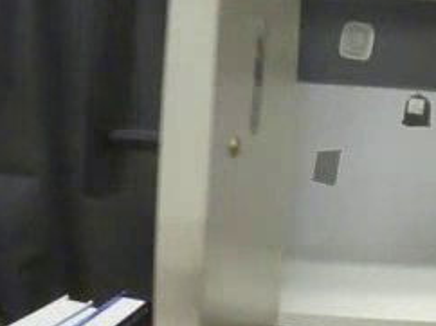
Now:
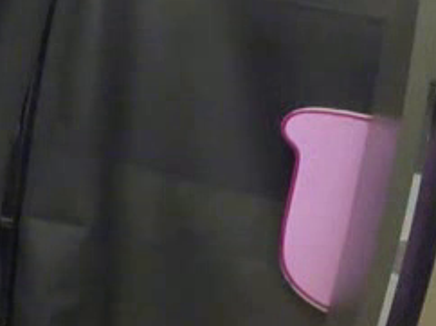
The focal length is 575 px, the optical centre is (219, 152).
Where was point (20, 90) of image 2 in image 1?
out of view
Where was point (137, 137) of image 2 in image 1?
[77, 91]
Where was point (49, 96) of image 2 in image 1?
out of view
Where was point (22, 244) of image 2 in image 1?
out of view
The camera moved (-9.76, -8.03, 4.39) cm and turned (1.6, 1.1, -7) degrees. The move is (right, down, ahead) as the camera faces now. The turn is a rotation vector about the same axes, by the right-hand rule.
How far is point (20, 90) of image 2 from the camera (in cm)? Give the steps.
Same point in image 1: out of view, so can't triangulate
Estimated depth ≈ 68.2 cm
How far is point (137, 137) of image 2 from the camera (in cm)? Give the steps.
Same point in image 1: (77, 91)
Lens distortion: too large to triangulate
Estimated depth ≈ 75.8 cm
